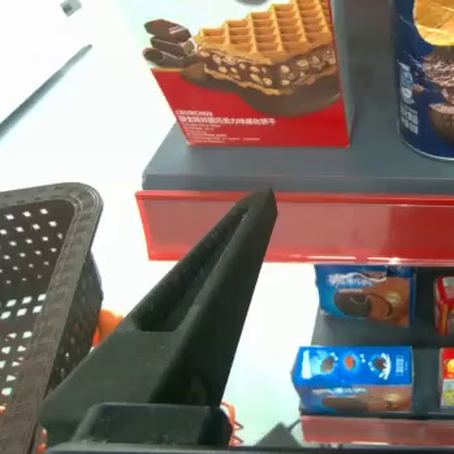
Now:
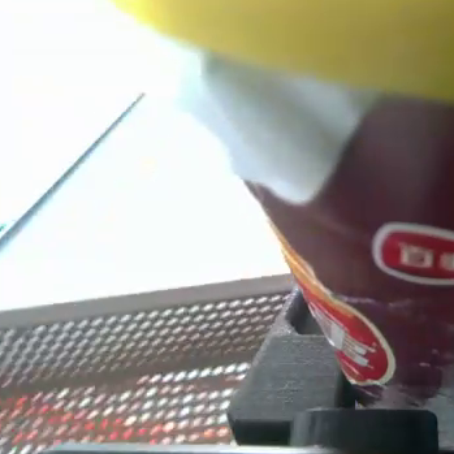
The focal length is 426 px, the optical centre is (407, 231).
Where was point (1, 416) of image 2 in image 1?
out of view
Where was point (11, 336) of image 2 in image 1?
out of view
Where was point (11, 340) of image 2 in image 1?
out of view
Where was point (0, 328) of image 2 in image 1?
out of view
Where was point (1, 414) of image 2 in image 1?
out of view
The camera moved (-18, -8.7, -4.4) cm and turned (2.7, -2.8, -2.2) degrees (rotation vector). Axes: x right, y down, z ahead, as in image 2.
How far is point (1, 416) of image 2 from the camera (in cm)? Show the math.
Match in image 1: out of view, so can't triangulate
Depth by eye ≈ 34.7 cm
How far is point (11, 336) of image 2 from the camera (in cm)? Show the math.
Match in image 1: out of view, so can't triangulate
Depth by eye ≈ 32.7 cm
